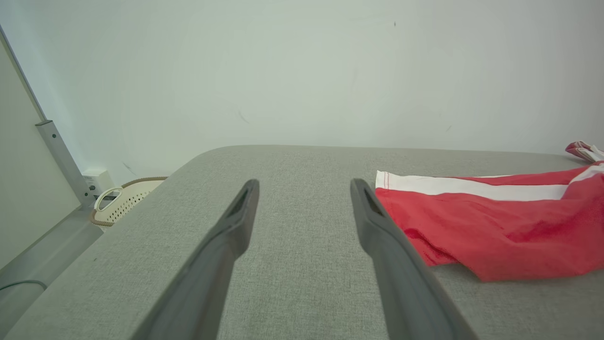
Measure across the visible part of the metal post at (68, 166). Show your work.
Actual span ≈ 28.2 cm
Edges: (42, 121), (89, 202)
Span in pixels = √((89 - 42)² + (202 - 121)²) = 94 px
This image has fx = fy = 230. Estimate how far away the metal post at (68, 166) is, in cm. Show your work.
Depth = focal length · actual span / span in pixels = 230 · 28.2 / 94 = 69.0 cm
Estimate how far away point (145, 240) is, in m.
0.268
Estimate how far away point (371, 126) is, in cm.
60.0
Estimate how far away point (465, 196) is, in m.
0.261
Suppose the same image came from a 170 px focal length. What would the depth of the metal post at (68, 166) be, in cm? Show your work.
Depth = focal length · actual span / span in pixels = 170 · 28.2 / 94 = 51.0 cm
